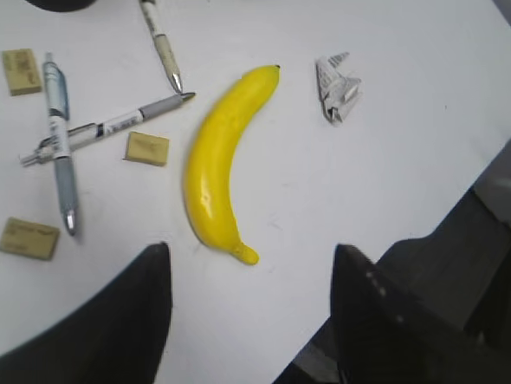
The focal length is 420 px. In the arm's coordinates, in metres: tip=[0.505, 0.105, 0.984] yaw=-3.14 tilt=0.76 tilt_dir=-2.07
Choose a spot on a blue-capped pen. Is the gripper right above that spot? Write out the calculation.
Blue-capped pen: at (54, 78)
Where the gripper would land: (123, 283)
Gap right in the image ~ -0.064 m
Gap up in the image ~ 0.148 m
Image right, in the arm's axes = (cos(yaw), sin(yaw)) = (cos(-3.14), sin(-3.14)) = (-1.000, -0.002)
Image up, in the arm's axes = (-sin(yaw), cos(yaw)) = (0.002, -1.000)
Move = gap right * image right + gap up * image up = -0.064 * (-1.000, -0.002) + 0.148 * (0.002, -1.000) = (0.064, -0.148) m
New position = tip + move = (0.505, 0.105) + (0.064, -0.148) = (0.569, -0.043) m
Length of the move = sqrt(0.064**2 + (-0.148)**2) = 0.161 m
Lined up (within 0.02 m)? 0.161 >= 0.02, so no
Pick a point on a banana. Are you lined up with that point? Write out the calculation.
Banana: at (205, 182)
Where the gripper would land: (123, 283)
Gap right in the image ~ 0.053 m
Gap up in the image ~ 0.076 m
Image right, in the arm's axes = (cos(yaw), sin(yaw)) = (cos(-3.14), sin(-3.14)) = (-1.000, -0.002)
Image up, in the arm's axes = (-sin(yaw), cos(yaw)) = (0.002, -1.000)
Move = gap right * image right + gap up * image up = 0.053 * (-1.000, -0.002) + 0.076 * (0.002, -1.000) = (-0.053, -0.076) m
New position = tip + move = (0.505, 0.105) + (-0.053, -0.076) = (0.452, 0.029) m
Length of the move = sqrt((-0.053)**2 + (-0.076)**2) = 0.093 m
Lined up (within 0.02 m)? 0.093 >= 0.02, so no
